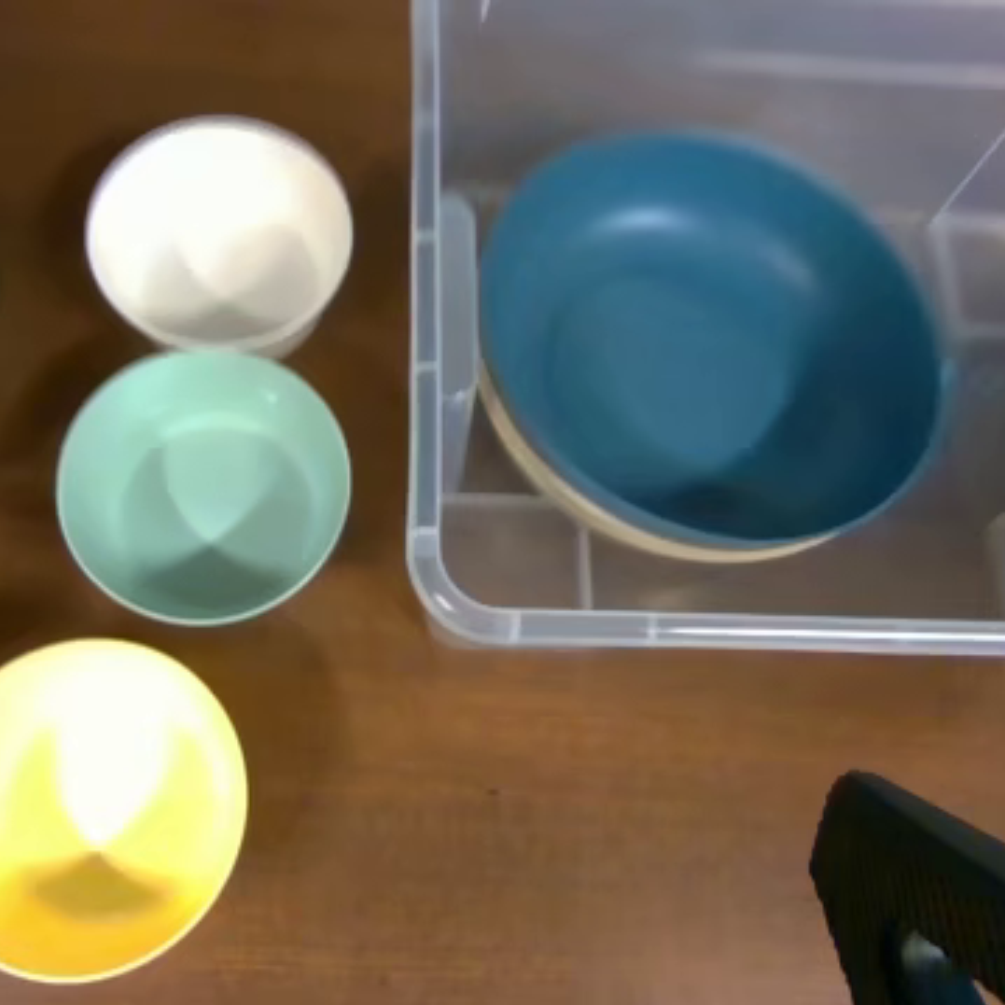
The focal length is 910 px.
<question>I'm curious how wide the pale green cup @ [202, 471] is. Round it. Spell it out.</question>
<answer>Five inches</answer>
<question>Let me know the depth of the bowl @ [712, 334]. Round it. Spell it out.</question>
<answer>Seventeen inches</answer>
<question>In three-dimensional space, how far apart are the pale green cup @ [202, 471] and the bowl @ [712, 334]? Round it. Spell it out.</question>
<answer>Ten inches</answer>
